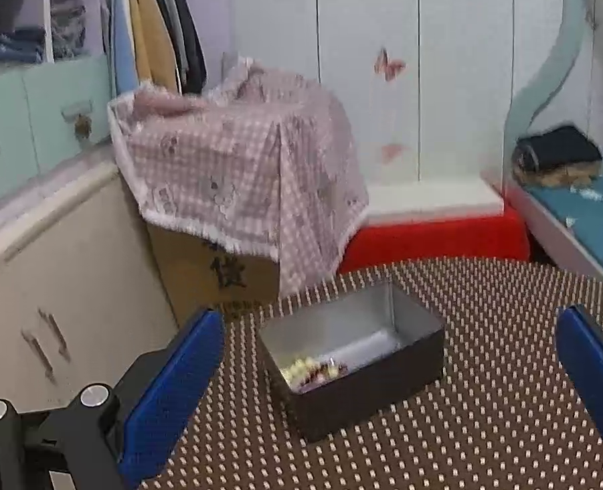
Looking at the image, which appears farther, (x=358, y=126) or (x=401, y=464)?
(x=358, y=126)

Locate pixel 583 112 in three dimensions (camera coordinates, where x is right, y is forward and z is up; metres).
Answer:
(1.220, 1.444, 0.571)

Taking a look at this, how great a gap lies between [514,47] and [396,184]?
2.536 ft

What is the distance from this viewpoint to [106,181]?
93.8 centimetres

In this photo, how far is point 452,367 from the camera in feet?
1.201

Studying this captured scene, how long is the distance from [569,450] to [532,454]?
3.1 centimetres

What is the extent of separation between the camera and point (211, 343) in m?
0.114

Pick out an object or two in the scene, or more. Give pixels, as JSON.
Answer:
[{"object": "open box", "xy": [353, 365]}]

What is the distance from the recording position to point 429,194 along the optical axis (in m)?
1.541

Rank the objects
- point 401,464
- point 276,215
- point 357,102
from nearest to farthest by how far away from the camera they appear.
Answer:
point 401,464 < point 276,215 < point 357,102

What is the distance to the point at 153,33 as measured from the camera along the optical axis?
110.5 cm

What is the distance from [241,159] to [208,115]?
23.9 centimetres

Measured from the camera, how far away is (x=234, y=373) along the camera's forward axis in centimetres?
40.8

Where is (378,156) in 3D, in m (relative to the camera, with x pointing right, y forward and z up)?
(0.315, 1.671, 0.367)

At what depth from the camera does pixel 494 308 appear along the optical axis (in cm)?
42.8

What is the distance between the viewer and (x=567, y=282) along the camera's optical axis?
1.427 ft

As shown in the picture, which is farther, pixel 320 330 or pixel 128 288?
pixel 128 288

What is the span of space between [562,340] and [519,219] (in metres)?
1.458
